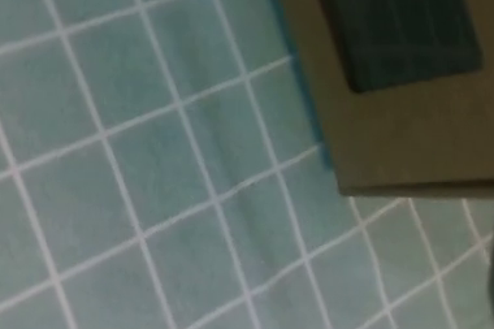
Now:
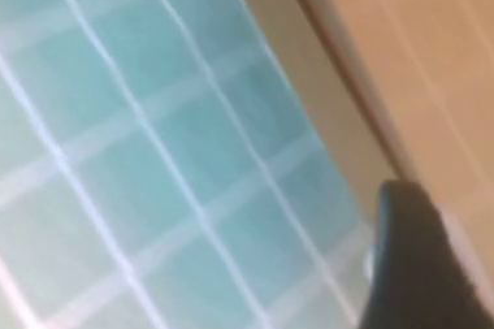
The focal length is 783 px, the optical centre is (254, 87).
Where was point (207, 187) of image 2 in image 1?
out of view
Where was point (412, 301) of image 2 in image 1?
on the gripper
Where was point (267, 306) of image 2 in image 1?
out of view
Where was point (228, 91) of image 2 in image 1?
out of view
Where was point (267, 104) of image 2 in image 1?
out of view
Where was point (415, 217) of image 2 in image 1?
on the gripper
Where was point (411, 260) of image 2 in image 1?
on the gripper
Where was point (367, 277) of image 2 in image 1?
on the gripper
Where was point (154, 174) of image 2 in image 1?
out of view
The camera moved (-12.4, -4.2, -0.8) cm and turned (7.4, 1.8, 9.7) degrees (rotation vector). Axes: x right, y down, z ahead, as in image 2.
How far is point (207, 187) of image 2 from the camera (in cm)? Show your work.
Match in image 1: out of view, so can't triangulate
Estimated depth ≈ 33.1 cm
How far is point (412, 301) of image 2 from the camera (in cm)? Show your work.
Match in image 1: it moves with the camera, so can't triangulate
Estimated depth ≈ 8.2 cm
